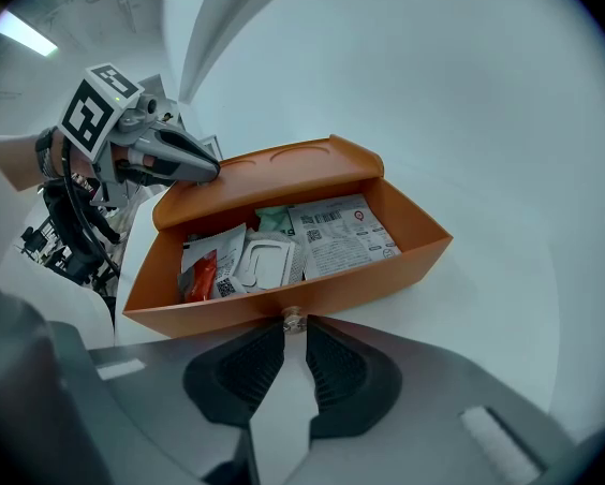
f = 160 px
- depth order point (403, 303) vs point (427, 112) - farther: point (427, 112)
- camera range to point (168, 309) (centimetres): 9.8
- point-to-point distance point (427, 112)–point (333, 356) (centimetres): 44.5
